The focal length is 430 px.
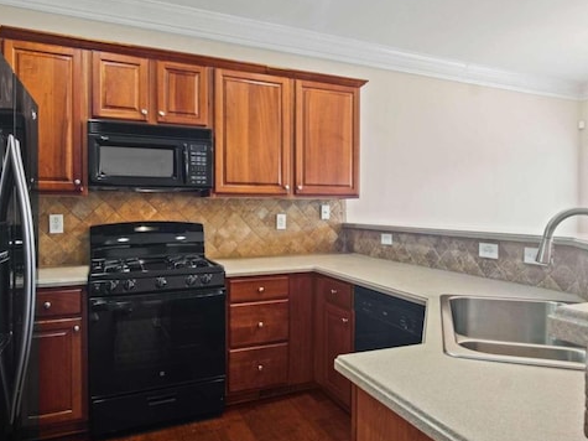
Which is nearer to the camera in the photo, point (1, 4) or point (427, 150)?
point (1, 4)

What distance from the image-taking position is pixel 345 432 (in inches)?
95.7

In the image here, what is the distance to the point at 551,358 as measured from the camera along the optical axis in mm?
1431

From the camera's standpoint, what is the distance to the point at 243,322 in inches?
107

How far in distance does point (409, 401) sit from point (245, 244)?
2548 millimetres

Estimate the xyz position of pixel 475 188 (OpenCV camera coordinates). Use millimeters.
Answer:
(1892, -329, 4451)

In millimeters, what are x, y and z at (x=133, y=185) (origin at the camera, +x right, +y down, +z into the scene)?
(-1001, -220, 2694)

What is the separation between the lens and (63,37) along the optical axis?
252 cm

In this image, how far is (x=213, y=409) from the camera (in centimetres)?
260

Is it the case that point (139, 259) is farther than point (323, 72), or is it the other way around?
point (323, 72)

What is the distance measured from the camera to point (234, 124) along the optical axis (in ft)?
9.81

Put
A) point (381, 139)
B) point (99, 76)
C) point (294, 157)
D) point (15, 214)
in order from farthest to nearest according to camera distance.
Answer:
point (381, 139), point (294, 157), point (99, 76), point (15, 214)

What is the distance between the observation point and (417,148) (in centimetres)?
415

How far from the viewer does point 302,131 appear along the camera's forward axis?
3.20m

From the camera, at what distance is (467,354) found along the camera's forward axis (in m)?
1.20

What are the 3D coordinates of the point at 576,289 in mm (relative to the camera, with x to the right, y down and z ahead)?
(1246, 303, 1887)

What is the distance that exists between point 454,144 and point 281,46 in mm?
2022

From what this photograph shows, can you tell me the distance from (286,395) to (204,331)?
2.54 feet

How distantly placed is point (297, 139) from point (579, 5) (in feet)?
7.41

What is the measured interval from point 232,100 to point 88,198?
3.86 ft

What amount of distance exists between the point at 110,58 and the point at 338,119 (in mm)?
1628

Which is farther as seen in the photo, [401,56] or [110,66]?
[401,56]

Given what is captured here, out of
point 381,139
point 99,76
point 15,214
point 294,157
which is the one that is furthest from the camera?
point 381,139
